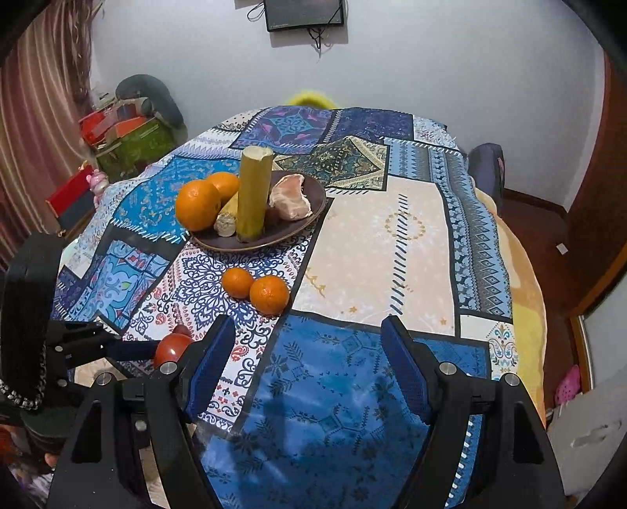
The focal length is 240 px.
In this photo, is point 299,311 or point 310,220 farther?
point 310,220

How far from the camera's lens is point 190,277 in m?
0.26

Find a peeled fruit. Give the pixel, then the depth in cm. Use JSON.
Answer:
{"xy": [291, 198], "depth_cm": 30.8}

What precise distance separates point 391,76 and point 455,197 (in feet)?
3.52

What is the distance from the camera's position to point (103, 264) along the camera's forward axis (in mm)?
294

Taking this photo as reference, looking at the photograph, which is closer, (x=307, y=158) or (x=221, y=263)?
(x=221, y=263)

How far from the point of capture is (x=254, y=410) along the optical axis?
162 mm

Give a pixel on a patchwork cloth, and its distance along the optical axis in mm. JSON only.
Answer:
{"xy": [392, 235], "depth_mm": 280}

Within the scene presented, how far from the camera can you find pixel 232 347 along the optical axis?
10.7 cm

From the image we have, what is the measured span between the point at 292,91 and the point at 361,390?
1.41m

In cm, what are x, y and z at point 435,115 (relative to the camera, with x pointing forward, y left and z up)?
(103.0, -71.7, 79.8)

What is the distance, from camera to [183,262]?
0.27m

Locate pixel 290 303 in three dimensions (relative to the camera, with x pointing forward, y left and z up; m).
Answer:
(0.231, 0.016, -0.043)

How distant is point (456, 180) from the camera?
377mm

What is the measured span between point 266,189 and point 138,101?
1583 mm

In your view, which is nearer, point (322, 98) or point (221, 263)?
point (221, 263)

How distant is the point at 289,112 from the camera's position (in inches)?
22.65

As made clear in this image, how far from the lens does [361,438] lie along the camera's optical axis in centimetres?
14.6

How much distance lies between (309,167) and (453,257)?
0.906ft
